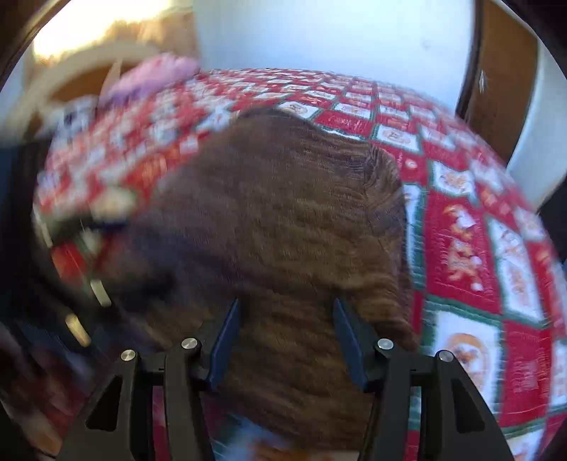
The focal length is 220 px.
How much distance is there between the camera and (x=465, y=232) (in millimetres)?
177

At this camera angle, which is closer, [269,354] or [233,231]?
[269,354]

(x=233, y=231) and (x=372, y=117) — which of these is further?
(x=372, y=117)

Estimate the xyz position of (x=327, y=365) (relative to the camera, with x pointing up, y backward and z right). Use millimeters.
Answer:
(-63, -99, 21)

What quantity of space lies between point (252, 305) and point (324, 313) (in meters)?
0.041

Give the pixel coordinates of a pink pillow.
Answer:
(152, 76)

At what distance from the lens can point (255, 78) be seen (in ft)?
2.277

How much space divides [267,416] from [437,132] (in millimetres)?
570

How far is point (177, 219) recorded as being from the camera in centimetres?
13.5

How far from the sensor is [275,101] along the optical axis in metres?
0.394

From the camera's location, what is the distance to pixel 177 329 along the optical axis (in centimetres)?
10.6

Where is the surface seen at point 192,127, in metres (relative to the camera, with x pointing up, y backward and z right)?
(0.212, -0.330, -0.169)

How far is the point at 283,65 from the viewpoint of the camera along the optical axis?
1.599m

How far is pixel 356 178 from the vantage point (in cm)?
17.3

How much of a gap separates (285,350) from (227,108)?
0.467 meters

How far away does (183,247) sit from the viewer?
5.04 inches

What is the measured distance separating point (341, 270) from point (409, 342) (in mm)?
58

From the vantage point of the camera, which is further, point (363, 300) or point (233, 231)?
point (233, 231)
